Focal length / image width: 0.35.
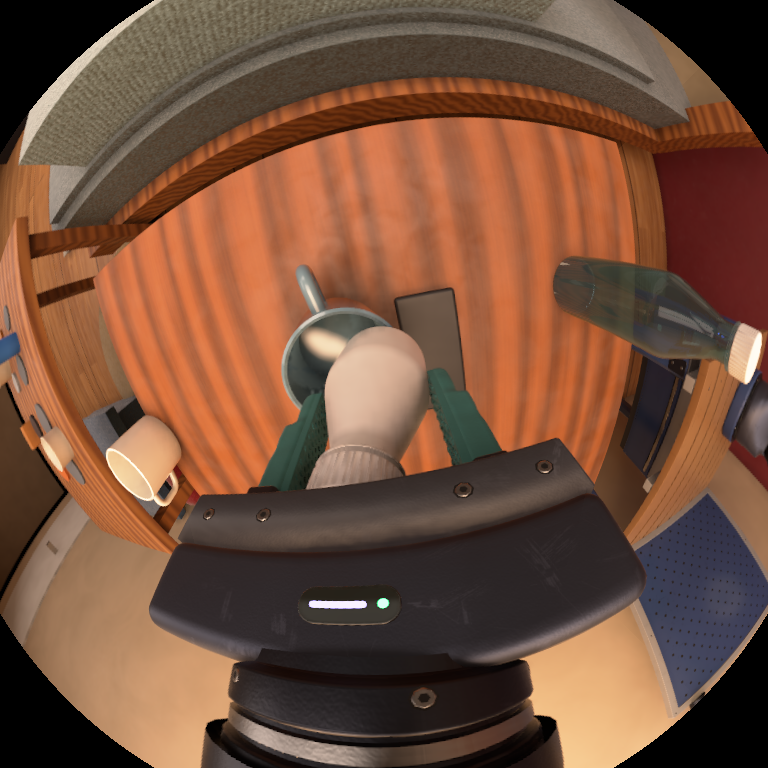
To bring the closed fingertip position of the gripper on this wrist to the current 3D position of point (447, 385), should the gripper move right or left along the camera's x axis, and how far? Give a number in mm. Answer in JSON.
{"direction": "right", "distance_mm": 34}

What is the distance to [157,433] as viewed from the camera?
294mm

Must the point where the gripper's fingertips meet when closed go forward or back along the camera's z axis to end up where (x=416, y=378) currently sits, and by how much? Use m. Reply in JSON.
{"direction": "back", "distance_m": 0.019}

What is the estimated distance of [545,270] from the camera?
23.5 cm

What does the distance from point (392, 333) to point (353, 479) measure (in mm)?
109

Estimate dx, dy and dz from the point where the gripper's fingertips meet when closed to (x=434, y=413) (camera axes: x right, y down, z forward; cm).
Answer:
(6.3, 2.7, 15.8)

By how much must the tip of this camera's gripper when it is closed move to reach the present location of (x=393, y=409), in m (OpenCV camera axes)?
(0.008, 0.003, -0.042)

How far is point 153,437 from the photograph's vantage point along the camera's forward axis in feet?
0.93

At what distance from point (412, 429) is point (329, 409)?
3.9cm

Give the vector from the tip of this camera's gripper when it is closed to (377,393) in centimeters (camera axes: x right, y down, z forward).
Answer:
(0.1, -0.3, -4.0)

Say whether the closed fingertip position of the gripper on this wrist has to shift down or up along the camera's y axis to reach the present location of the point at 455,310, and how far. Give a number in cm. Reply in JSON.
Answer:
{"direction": "up", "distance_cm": 7.9}

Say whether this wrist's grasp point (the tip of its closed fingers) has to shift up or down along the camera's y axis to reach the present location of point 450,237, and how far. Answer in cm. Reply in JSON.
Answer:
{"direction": "up", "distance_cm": 14.6}

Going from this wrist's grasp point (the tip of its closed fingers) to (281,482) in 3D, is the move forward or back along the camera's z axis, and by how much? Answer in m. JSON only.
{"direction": "back", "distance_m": 0.064}

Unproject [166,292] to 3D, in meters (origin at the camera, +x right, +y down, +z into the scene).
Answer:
(-0.259, -0.109, 0.235)

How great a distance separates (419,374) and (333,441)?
0.06m

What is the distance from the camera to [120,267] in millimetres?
210

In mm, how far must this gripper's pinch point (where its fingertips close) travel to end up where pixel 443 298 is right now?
141

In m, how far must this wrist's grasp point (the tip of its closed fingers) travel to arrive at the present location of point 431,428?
0.18

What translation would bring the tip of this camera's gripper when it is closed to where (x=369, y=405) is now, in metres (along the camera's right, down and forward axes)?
(-0.002, 0.002, -0.045)

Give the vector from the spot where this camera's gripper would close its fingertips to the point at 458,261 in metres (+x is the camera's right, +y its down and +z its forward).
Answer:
(0.076, -0.125, 0.083)
